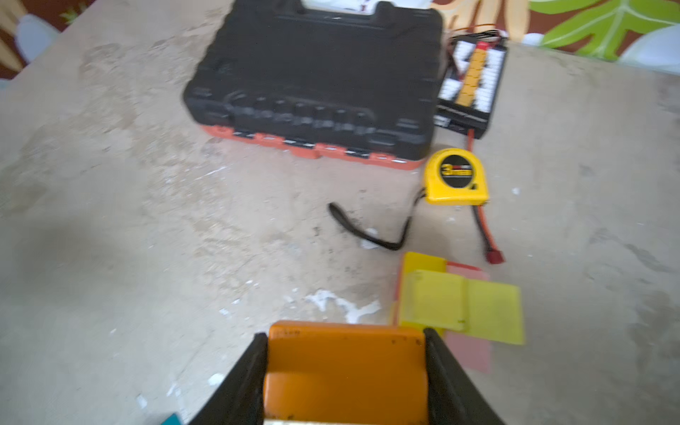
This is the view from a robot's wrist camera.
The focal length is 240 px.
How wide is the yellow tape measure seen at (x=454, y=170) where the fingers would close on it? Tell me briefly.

Just about 59 mm.

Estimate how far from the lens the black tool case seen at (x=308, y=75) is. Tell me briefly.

249 mm, roughly.

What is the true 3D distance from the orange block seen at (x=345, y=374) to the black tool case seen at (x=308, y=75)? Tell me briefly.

About 251 mm.

